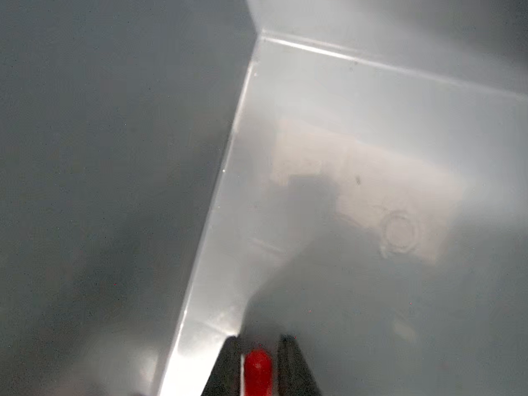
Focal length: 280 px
### Please estimate how far the grey plastic bin at x=524, y=153 lies ahead of the gripper tips along its pointing axis.
0.019 meters more.

### Is moving up or moving down in the wrist cam view what aims the gripper at the grey plastic bin at x=524, y=153?
Needs to go up.

### Should you shift left or right to be lined up with the grey plastic bin at x=524, y=153?
Right, I think.

